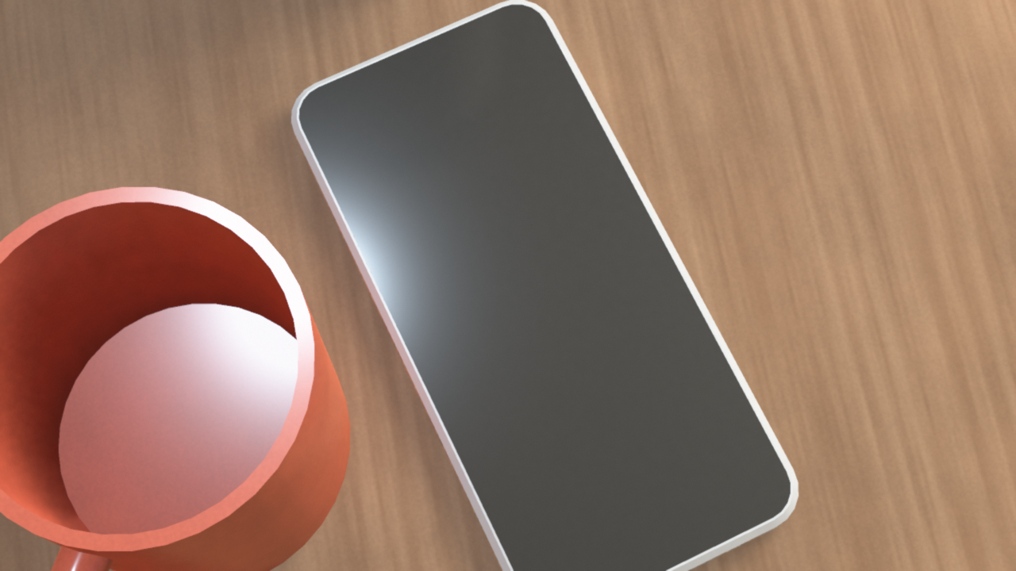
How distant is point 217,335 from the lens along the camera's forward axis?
366mm

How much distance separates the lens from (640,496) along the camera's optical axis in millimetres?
352

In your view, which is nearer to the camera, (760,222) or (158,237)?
(158,237)

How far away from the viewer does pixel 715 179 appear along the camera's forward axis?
382mm

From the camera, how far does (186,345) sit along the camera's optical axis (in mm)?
365

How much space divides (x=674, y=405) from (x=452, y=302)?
0.056 metres

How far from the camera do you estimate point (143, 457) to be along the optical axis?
35.8cm

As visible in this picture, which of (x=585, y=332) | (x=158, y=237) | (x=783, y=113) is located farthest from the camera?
(x=783, y=113)

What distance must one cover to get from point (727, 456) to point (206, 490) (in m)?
0.117

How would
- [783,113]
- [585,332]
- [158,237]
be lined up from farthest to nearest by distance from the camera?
1. [783,113]
2. [585,332]
3. [158,237]

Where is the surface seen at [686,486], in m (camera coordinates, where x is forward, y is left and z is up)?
(0.353, -0.040, -0.045)

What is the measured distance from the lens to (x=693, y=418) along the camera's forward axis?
357mm

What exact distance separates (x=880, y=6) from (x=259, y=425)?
184 mm

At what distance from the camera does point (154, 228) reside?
1.031 feet

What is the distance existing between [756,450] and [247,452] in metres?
0.115

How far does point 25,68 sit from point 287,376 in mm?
104

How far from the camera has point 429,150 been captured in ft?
1.229

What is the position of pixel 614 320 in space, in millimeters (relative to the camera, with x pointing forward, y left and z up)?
(363, -25, -8)

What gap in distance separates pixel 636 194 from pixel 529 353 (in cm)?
4.6

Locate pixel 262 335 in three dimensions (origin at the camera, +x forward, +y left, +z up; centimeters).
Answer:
(36.6, 5.7, -1.1)

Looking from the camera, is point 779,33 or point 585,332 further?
point 779,33

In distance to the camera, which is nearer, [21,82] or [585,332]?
[585,332]

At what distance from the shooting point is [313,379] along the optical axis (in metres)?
0.289
